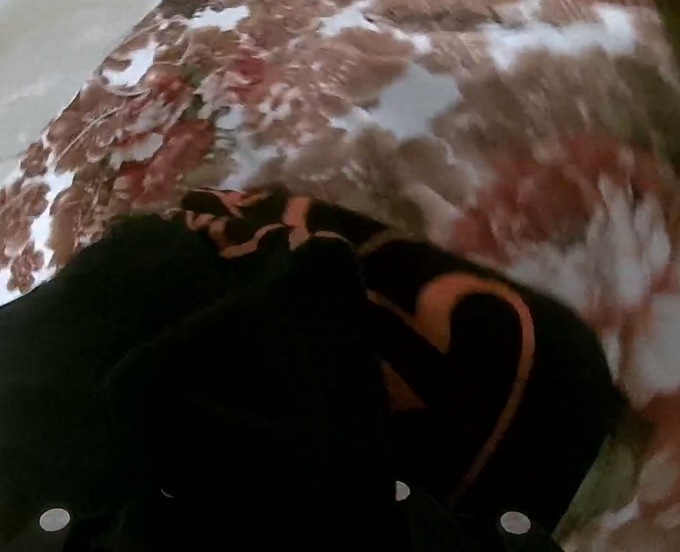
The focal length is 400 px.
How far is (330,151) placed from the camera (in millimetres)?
323

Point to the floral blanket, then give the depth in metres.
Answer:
(474,149), 0.262 metres

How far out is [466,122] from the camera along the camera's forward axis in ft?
0.91

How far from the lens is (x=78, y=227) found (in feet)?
1.55

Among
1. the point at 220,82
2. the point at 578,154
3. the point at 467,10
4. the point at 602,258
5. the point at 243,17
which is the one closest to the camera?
the point at 602,258

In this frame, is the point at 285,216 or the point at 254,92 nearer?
the point at 285,216

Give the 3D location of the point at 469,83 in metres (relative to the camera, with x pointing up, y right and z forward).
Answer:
(0.163, 0.113, 0.300)

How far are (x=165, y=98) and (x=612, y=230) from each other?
1.854 feet

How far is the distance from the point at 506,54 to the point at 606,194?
7.20 inches

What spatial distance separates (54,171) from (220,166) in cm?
40.6

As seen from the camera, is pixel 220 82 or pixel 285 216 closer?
pixel 285 216

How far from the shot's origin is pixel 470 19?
353mm

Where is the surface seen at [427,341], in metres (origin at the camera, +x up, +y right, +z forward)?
(-0.026, 0.037, 0.164)

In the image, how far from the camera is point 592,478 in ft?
0.44

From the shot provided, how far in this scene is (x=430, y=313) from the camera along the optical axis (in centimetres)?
16.8

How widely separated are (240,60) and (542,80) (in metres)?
0.39

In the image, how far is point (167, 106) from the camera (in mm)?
499

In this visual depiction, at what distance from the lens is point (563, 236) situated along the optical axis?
8.00 inches
